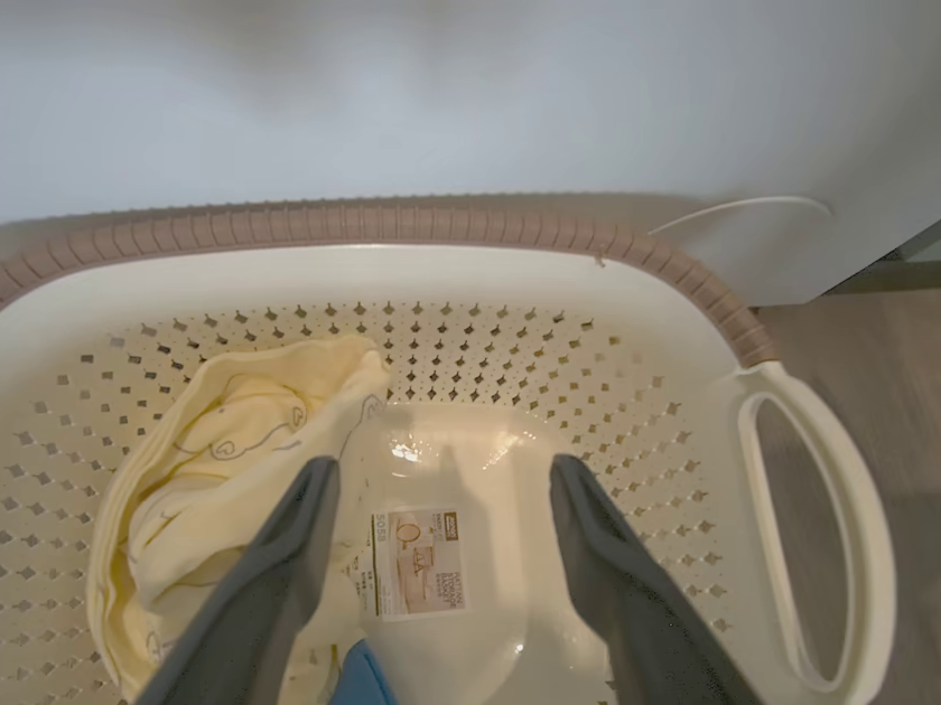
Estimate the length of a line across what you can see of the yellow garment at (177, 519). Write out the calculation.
Actual size ≈ 15.1 cm
Endpoints: (90, 621), (332, 339)
Size in pixels = √((332 − 90)² + (621 − 339)²) = 372 px
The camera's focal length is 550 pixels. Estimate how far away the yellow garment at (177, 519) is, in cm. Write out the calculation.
Distance = focal length × actual size ÷ size in pixels = 550 × 15.1 ÷ 372 = 22.3 cm
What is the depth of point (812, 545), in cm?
32.7
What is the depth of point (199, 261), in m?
0.198
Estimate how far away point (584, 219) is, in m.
0.200
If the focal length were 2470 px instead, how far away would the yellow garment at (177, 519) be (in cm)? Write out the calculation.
Distance = focal length × actual size ÷ size in pixels = 2470 × 15.1 ÷ 372 = 100.3 cm
